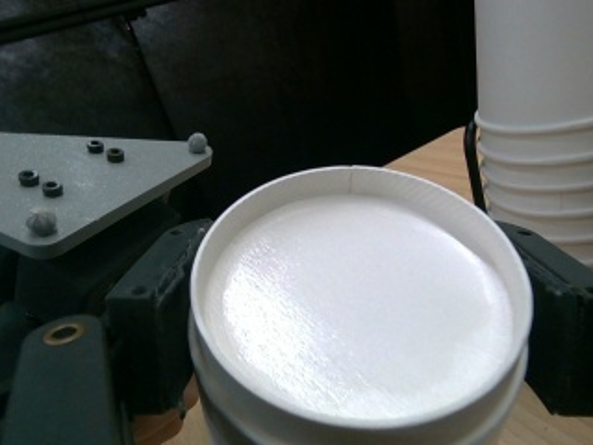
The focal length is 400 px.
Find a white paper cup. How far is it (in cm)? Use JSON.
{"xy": [362, 282], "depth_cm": 7.5}
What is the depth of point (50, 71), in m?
0.95
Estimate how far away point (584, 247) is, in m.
0.20
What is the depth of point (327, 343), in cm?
6.6
